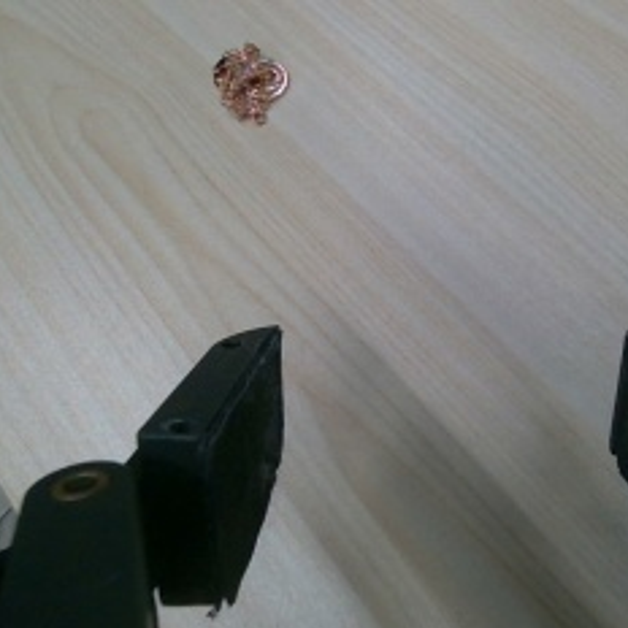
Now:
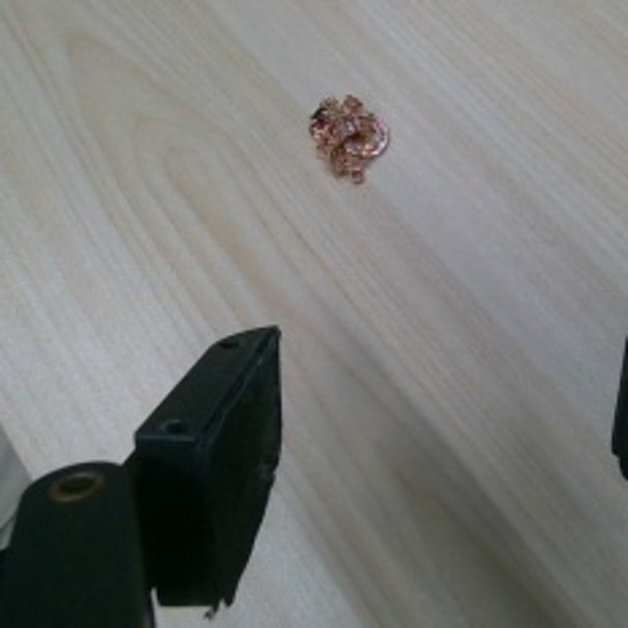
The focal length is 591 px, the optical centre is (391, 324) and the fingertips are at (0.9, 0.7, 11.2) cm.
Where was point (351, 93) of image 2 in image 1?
[248, 40]
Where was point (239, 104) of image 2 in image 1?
[148, 63]
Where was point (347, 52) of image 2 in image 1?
[249, 7]
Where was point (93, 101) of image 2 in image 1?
[12, 75]
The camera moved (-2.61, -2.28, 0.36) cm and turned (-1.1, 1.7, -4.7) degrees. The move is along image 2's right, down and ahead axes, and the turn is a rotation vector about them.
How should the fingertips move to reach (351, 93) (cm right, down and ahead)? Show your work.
Match in image 1: (248, 40)
Lens distortion: small
Without the rotation = (248, 40) rotated by (1.1, -1.7, 4.7) degrees = (253, 12)
Shift in x = 253 - 351 = -98 px
Pixels from centre = 253 - 391 = -138 px
Depth = (focal length · move right - pixels from centre · move ahead) / shift = (591 · (-2.61) - (-138) · 0.36) / (-98) = (-1542.51 - (-49.68)) / (-98) = -1492.83 / (-98) = 15.2 cm
Right of the camera = (x - centre x) · depth / focal length = (351 - 391) · 15.2 / 591 = -1.0 cm
Down from the camera = (y - centre y) · depth / focal length = (93 - 324) · 15.2 / 591 = -5.9 cm
Offset = (right, down, depth) - fingertips = (-1.0, -5.9, 15.2) - (0.9, 0.7, 11.2) = (-1.9, -6.6, 4.0) cm
If I closed now, would that point be between the fingertips? no
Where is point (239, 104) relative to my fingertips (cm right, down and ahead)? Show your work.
Match in image 1: (148, 63)
Lens distortion: small
Without the rotation = (148, 63) rotated by (1.1, -1.7, 4.7) degrees = (148, 26)
Shift in x = 148 - 239 = -91 px
Pixels from centre = 148 - 391 = -243 px
Depth = (focal length · move right - pixels from centre · move ahead) / shift = (591 · (-2.61) - (-243) · 0.36) / (-91) = (-1542.51 - (-87.48)) / (-91) = -1455.03 / (-91) = 16.0 cm
Right of the camera = (x - centre x) · depth / focal length = (239 - 391) · 16.0 / 591 = -4.1 cm
Down from the camera = (y - centre y) · depth / focal length = (104 - 324) · 16.0 / 591 = -6.0 cm
Offset = (right, down, depth) - fingertips = (-4.1, -6.0, 16.0) - (0.9, 0.7, 11.2) = (-5.0, -6.7, 4.8) cm
If I closed now, would that point be between the fingertips? no
